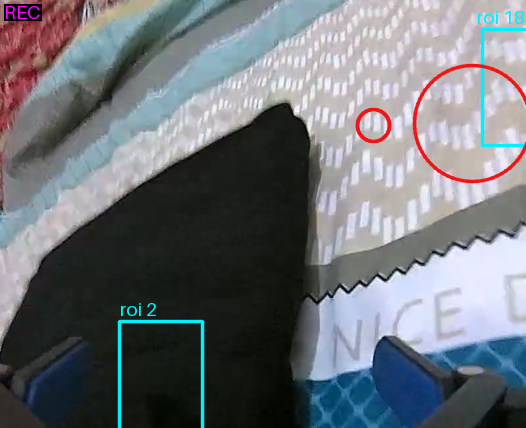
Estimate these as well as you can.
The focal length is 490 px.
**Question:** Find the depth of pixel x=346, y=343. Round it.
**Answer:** Approximately 17 cm

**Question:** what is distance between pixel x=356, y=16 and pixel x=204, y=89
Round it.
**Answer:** Approximately 18 cm

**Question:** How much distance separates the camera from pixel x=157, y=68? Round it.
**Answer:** Approximately 59 cm

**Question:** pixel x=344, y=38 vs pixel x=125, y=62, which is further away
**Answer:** Pixel x=125, y=62

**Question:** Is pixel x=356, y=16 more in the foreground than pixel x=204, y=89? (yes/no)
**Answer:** Yes

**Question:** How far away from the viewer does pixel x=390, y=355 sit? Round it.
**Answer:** Approximately 12 cm

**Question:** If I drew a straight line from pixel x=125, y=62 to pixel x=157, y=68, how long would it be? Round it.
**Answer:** Approximately 13 cm

